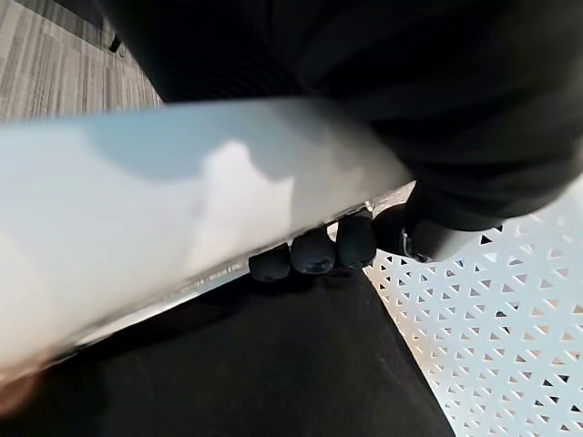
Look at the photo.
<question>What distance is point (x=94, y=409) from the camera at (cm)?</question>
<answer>9.0 centimetres</answer>
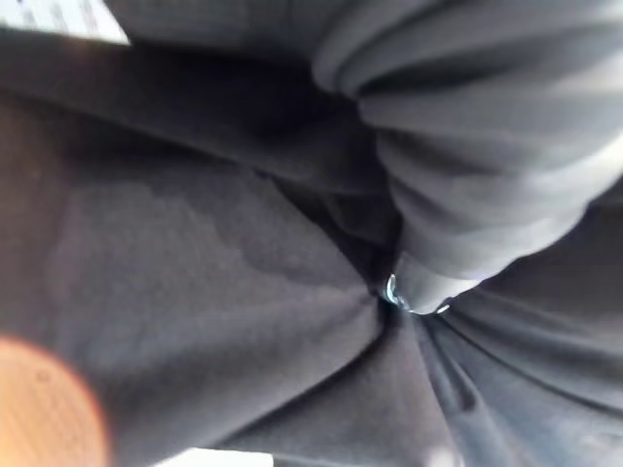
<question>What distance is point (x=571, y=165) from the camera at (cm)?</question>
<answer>5.3 centimetres</answer>
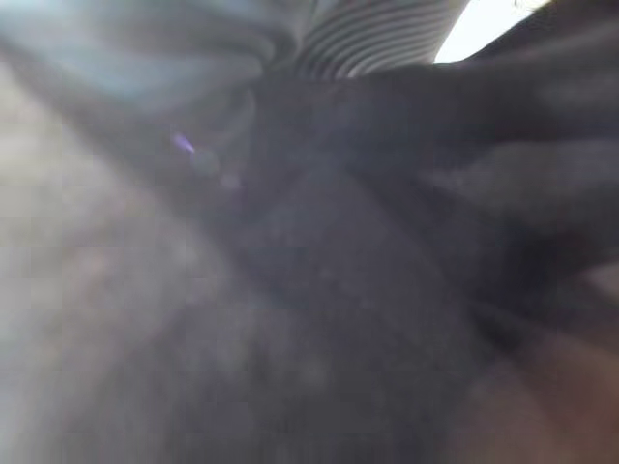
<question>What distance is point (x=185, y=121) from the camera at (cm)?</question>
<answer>9.1 centimetres</answer>
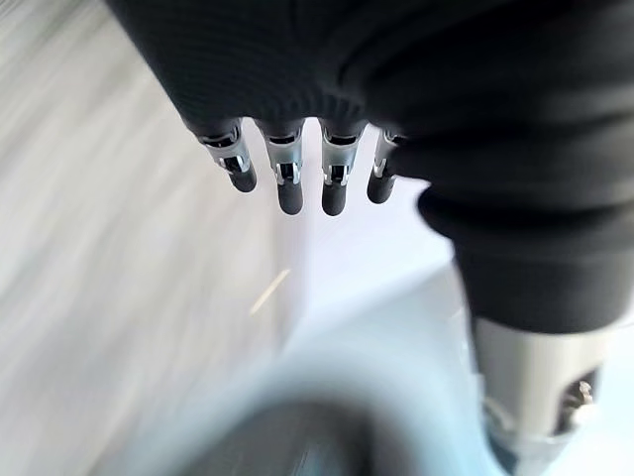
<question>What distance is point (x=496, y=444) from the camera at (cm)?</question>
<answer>11.9 centimetres</answer>
